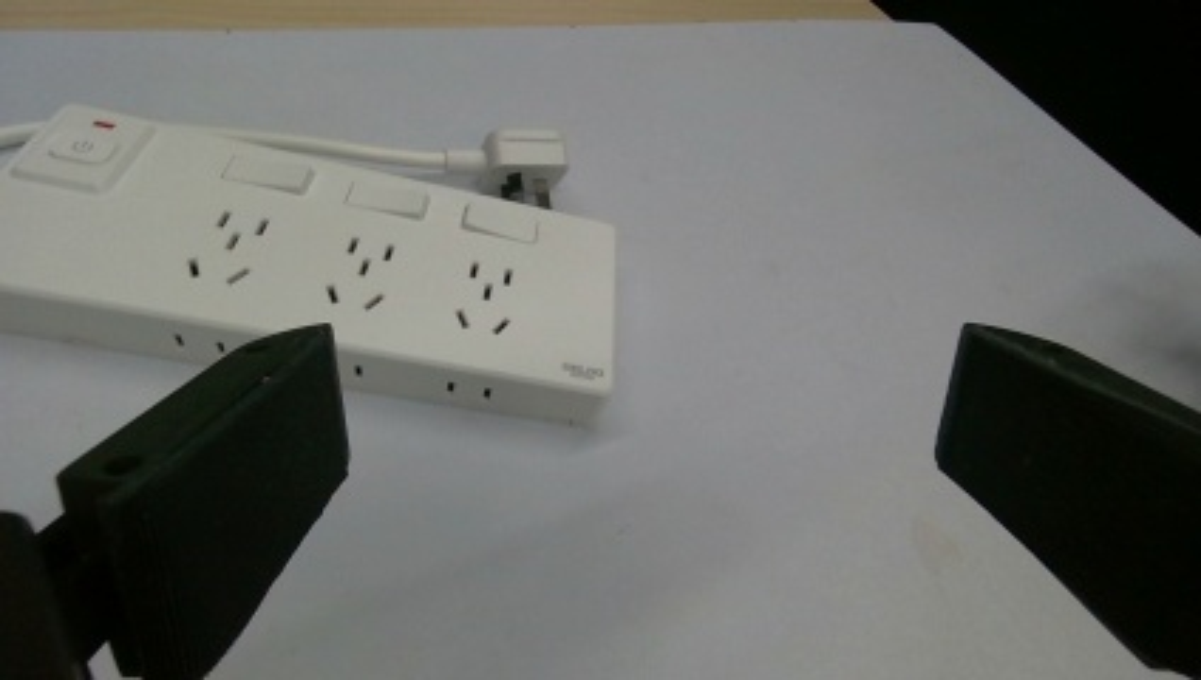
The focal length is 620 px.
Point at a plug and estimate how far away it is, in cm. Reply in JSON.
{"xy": [522, 151], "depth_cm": 26.3}
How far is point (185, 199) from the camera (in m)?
0.215
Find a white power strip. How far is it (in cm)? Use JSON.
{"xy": [194, 242], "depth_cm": 20.6}
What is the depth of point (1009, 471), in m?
0.082
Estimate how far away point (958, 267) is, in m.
0.356
